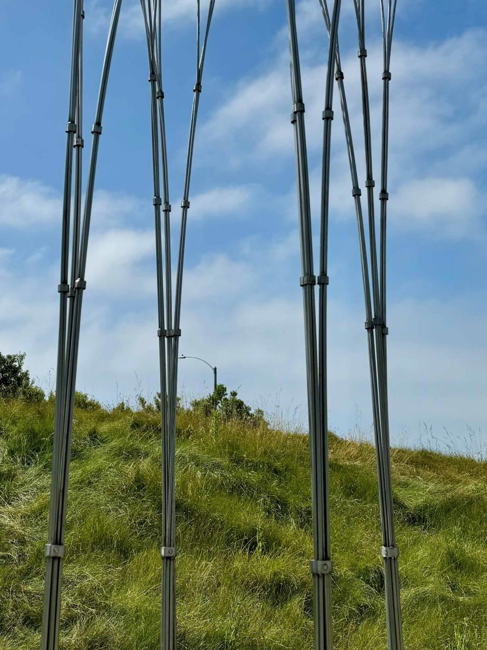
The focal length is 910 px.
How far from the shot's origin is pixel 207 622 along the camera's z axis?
517 cm

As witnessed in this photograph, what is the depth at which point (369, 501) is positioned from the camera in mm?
7192

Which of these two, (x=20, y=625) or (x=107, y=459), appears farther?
(x=107, y=459)

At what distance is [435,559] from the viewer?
6243mm

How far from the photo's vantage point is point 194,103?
3.73 meters

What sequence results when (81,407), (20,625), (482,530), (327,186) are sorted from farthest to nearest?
(81,407)
(482,530)
(20,625)
(327,186)

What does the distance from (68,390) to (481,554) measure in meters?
4.42

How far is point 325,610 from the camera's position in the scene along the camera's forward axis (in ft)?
8.47

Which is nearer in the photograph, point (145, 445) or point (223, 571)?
point (223, 571)

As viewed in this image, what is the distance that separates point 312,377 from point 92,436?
513 cm

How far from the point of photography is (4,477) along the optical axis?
22.2 feet

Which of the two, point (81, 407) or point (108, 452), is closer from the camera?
point (108, 452)

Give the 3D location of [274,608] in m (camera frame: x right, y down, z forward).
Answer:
(0.17, 1.59, 5.44)

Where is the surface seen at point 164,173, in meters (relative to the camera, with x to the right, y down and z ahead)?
(-0.30, -0.58, 3.44)

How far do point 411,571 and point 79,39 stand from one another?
14.2ft

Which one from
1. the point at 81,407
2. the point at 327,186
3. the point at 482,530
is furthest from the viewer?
the point at 81,407

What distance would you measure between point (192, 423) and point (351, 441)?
1794mm

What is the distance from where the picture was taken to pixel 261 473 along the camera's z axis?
7.17 metres

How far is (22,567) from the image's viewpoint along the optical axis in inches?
225

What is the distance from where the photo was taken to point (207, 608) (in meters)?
5.31

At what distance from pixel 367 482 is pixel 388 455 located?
4551 mm

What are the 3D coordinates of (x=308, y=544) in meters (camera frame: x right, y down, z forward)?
(0.42, 1.43, 6.28)

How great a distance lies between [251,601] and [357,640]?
62 cm
